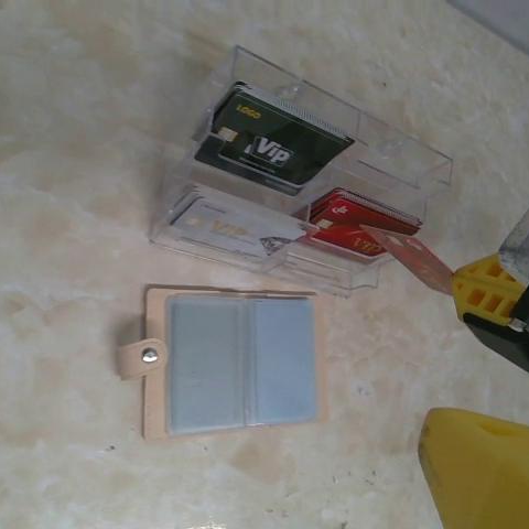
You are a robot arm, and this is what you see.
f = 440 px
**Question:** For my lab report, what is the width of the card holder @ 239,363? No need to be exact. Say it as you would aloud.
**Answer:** Ten centimetres.

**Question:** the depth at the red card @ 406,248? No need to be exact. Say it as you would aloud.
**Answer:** Twenty-eight centimetres.

